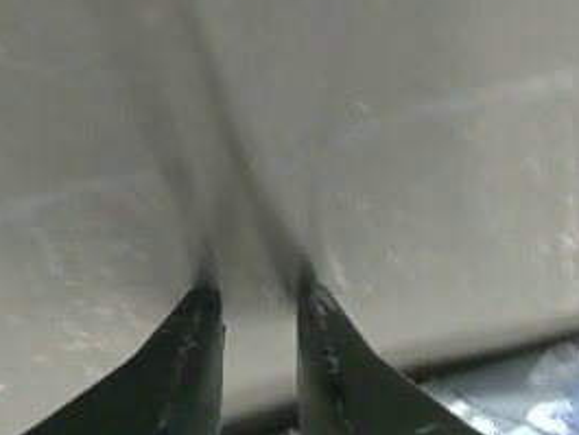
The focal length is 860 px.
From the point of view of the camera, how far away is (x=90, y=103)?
4.70 inches

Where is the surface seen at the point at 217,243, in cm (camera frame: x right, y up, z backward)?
(-1.2, -0.4, -14.0)

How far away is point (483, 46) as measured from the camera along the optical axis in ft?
0.39

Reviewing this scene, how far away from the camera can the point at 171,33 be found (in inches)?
4.46

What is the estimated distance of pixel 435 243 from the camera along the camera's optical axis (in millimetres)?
145

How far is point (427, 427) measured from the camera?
8.6 centimetres

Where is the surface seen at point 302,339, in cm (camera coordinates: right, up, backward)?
(0.2, -1.8, -13.0)

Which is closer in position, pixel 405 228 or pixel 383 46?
pixel 383 46

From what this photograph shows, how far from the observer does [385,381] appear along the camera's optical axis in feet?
0.33

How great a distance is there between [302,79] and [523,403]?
8.6 centimetres

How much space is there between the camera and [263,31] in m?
0.12

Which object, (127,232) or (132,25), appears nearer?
(132,25)

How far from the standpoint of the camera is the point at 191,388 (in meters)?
0.10

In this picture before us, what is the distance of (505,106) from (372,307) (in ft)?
0.15

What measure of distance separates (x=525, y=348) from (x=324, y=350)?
7.0 centimetres

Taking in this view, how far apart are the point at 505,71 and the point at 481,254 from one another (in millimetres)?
37

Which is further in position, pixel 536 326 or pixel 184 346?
pixel 536 326

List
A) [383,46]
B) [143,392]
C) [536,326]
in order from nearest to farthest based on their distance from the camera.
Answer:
[143,392] → [383,46] → [536,326]

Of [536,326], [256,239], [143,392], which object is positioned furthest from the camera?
[536,326]

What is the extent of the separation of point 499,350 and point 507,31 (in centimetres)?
7.0

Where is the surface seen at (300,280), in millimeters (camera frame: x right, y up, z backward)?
(2, -11, -147)

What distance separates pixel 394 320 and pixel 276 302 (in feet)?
0.07

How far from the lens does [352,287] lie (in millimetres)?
150
